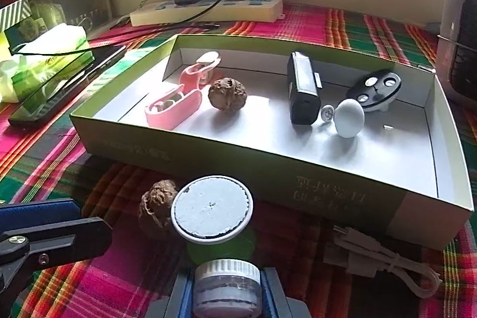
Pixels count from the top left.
**Question:** I'm trying to figure out the layout here. Is the walnut on the left or the right of the shallow green box @ column 274, row 169 in the photo?
**Answer:** left

**Question:** Hey, can you tell me if the white round lid @ column 212, row 208 is narrower than 0.8 inches? Reply YES or NO.
**Answer:** NO

**Question:** With the walnut as the fixed target, is the white ribbed lid @ column 228, row 268 moved down or up in the image?
**Answer:** up

**Question:** To place the white round lid @ column 212, row 208 at the white ribbed lid @ column 228, row 268, would a person move it down or up in the picture?
**Answer:** down

**Question:** Which vertical direction in the image is the shallow green box @ column 274, row 169 from the white ribbed lid @ column 228, row 268? Answer up or down.
**Answer:** up

